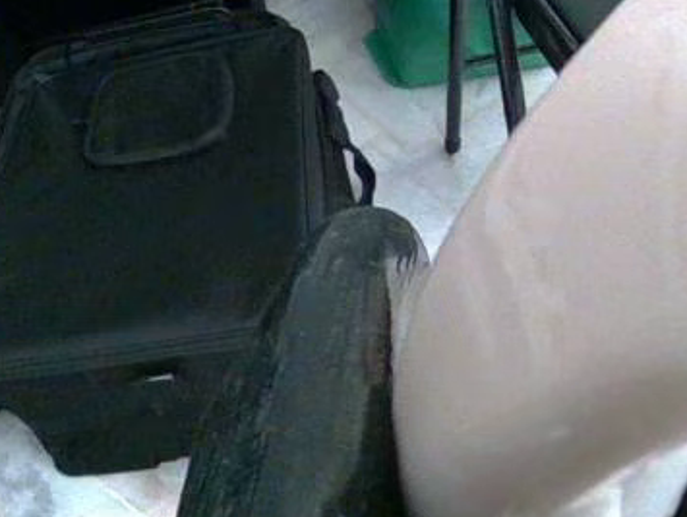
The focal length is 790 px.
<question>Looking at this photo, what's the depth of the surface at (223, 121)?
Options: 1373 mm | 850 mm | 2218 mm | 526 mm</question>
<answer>850 mm</answer>
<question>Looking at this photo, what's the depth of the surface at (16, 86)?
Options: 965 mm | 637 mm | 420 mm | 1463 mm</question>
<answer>965 mm</answer>
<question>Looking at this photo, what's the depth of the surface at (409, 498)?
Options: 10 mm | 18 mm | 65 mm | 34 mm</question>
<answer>65 mm</answer>
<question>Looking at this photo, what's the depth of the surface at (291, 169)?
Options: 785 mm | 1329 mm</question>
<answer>785 mm</answer>
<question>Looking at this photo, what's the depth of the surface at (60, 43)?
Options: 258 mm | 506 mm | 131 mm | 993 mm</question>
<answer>993 mm</answer>
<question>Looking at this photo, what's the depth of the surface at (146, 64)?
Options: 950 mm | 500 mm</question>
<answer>950 mm</answer>
